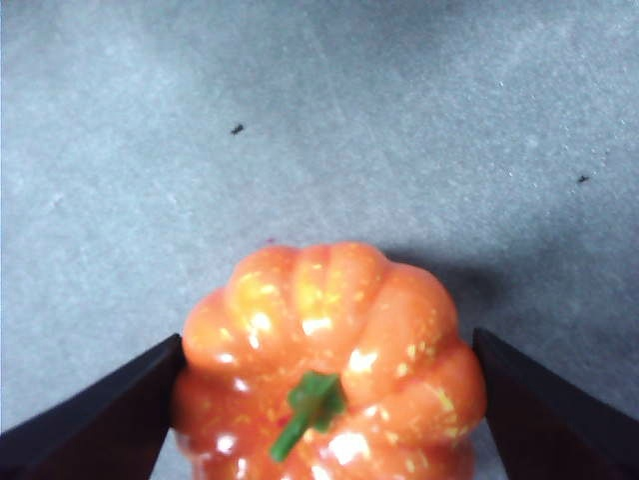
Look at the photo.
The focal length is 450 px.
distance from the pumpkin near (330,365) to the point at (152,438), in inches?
Straight line: 1.8 in.

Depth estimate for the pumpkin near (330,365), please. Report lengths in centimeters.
The camera is 9.7 cm from the pumpkin near (330,365).

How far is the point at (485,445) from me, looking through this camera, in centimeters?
It's roughly 14.3 cm from the lens.

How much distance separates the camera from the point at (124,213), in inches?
Roughly 6.3 in.

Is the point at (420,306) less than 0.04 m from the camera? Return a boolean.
False

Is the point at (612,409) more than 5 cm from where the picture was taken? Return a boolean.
True

